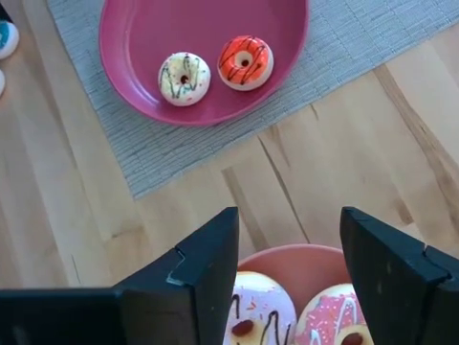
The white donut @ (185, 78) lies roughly twenty-two centimetres from the fingertips.
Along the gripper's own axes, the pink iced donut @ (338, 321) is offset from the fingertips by four centimetres right, eleven centimetres down and seven centimetres forward.
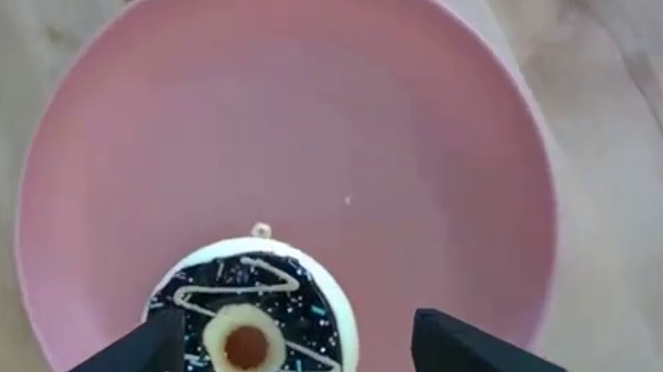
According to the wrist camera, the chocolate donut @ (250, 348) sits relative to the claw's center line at five centimetres down.
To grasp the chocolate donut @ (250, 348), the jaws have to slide left.
